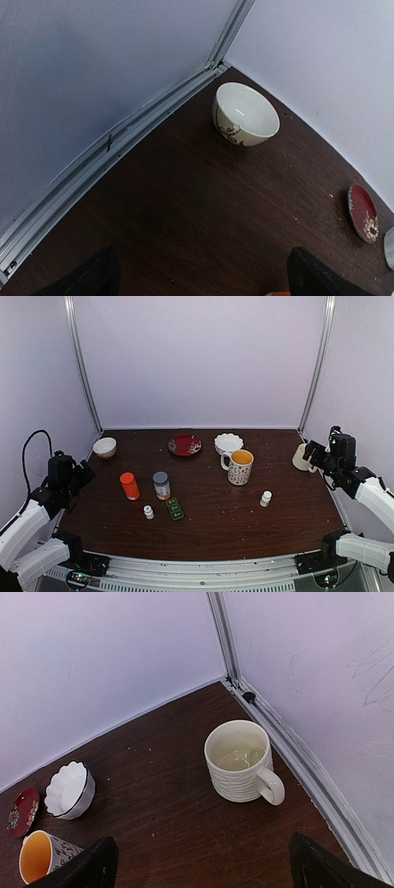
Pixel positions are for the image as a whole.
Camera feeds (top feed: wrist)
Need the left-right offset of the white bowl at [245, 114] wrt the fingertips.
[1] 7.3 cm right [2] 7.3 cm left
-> 1
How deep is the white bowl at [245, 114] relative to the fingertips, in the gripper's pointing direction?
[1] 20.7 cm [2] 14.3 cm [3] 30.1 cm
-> 3
